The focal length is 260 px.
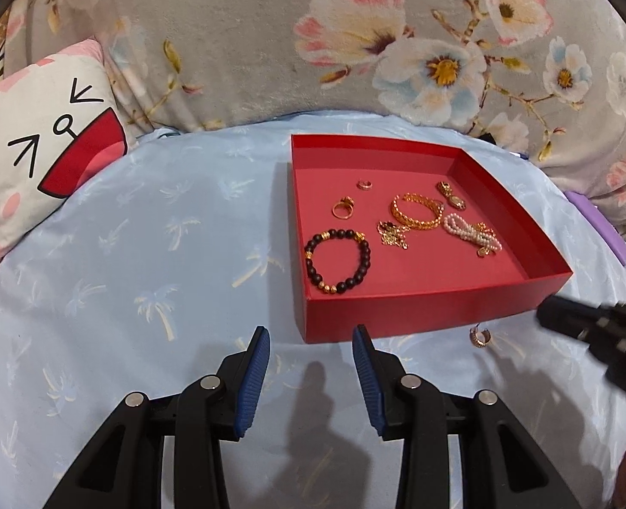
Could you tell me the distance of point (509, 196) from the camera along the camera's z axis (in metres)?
0.235

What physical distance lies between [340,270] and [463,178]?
0.251 metres

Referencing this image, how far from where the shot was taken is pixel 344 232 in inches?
9.14

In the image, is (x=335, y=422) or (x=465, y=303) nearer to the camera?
(x=335, y=422)

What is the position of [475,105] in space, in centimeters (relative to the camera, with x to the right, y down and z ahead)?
(32.5, -30.0, 39.3)

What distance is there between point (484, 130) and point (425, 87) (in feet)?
0.585

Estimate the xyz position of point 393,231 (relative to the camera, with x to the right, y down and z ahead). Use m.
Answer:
(0.076, -0.022, 0.243)

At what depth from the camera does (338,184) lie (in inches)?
11.88

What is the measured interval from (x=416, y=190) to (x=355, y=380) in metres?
0.245

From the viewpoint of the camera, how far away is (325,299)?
0.127 m

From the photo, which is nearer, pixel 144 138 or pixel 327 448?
pixel 327 448

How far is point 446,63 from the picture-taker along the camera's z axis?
0.329m

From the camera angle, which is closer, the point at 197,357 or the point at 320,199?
the point at 197,357

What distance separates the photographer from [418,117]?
43.7cm

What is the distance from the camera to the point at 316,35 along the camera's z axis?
0.317 meters

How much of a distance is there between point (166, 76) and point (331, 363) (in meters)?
0.520

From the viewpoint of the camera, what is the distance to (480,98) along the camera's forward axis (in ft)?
1.231

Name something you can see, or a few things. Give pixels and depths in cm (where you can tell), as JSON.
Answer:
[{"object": "hoop", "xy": [480, 337]}, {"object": "gold chain bracelet", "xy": [417, 211]}, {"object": "small ring", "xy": [364, 184]}, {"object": "gold ring", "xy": [343, 208]}, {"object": "dark bead bracelet", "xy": [338, 261]}, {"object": "blue cloth", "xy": [138, 263], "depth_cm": 20.1}]
